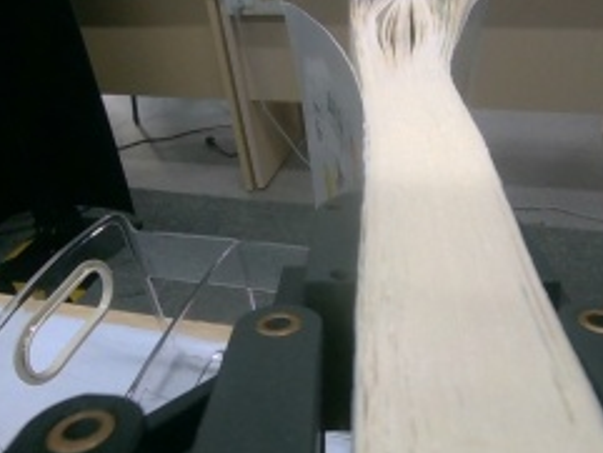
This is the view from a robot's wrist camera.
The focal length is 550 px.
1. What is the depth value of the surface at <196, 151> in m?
2.09 m.
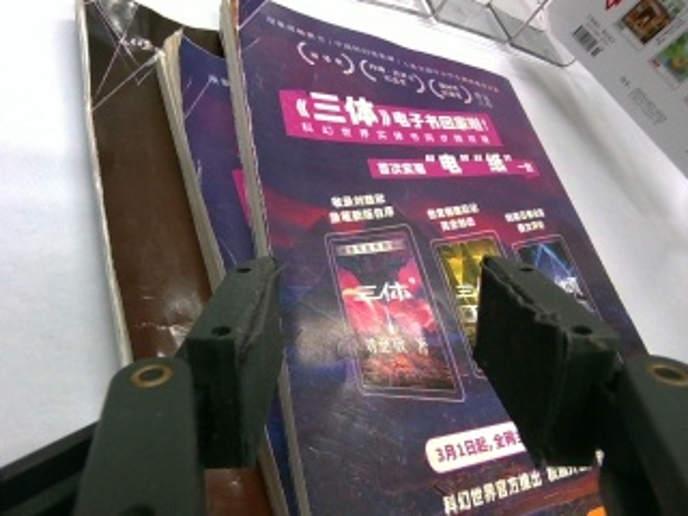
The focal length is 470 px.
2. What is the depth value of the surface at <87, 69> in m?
0.17 m.
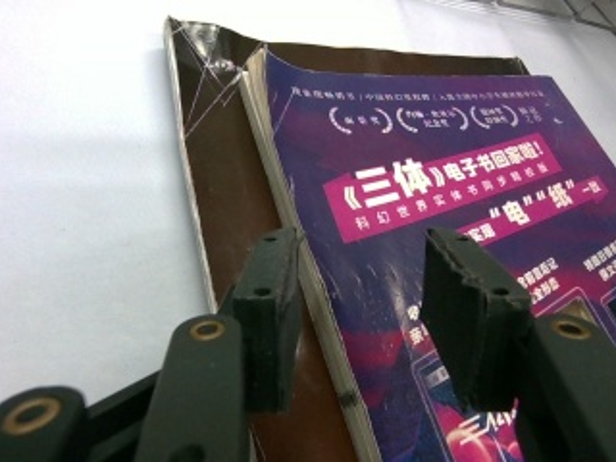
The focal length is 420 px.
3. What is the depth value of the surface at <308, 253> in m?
0.14 m.
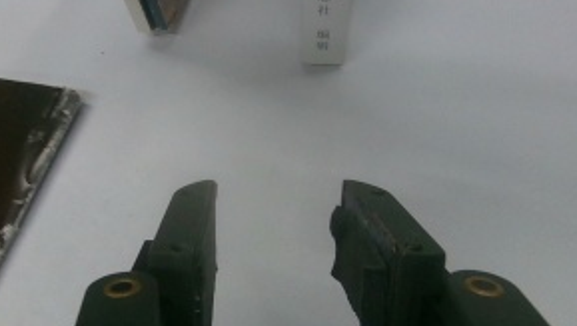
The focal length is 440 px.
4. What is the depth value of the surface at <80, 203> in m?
0.17 m.
